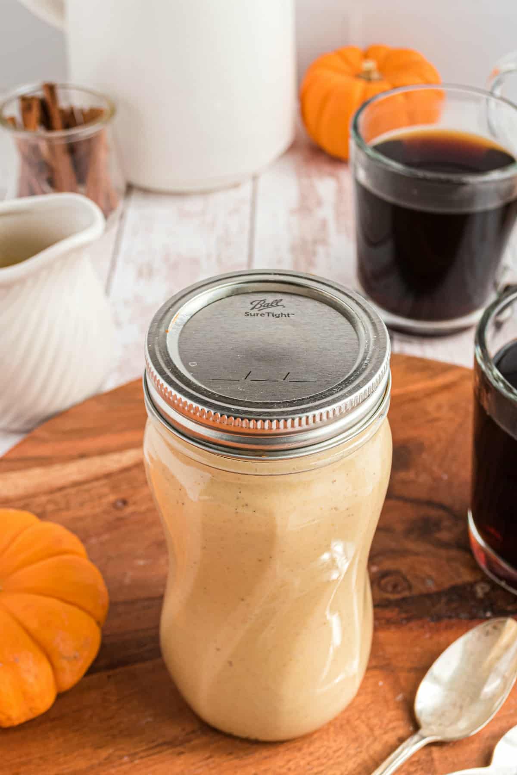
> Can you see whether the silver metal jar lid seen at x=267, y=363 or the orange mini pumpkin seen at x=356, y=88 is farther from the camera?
The orange mini pumpkin.
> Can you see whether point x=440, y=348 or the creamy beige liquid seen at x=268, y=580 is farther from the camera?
Point x=440, y=348.
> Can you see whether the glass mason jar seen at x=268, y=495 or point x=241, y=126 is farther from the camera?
Point x=241, y=126.
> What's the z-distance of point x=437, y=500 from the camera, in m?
Around 0.636 m.
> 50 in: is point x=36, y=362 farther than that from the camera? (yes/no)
No.
